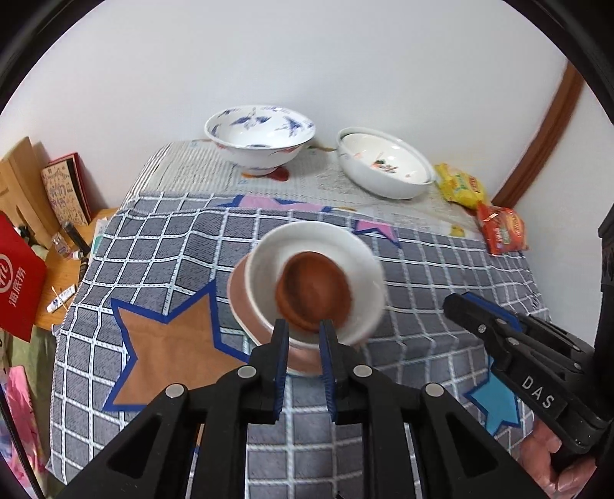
**Which sits further from the lens, point (186,382) or point (368,72)?
Options: point (186,382) | point (368,72)**
point (368,72)

**Which sits further from the lens, point (463,281) or the white bowl at pixel (307,246)?
Options: the white bowl at pixel (307,246) | point (463,281)**
point (463,281)

**Which sits further from the lens, point (359,149) or the tabletop at pixel (161,246)?
Options: the tabletop at pixel (161,246) | point (359,149)**
point (359,149)

**Which sits further from the lens, the small brown bowl at pixel (315,294) or point (198,171)?
Options: the small brown bowl at pixel (315,294) | point (198,171)**
point (198,171)

**Which sits further from the lens, the pink plate at pixel (240,303) or point (305,214)?
Options: the pink plate at pixel (240,303) | point (305,214)**
point (305,214)

**the depth at point (232,161)?
Options: 32 centimetres | 104 centimetres | 58 centimetres | 18 centimetres**
32 centimetres

**distance point (463,281) and the pink plate at pixel (240,303)
Options: 98 centimetres | 34 centimetres | 58 centimetres**
34 centimetres

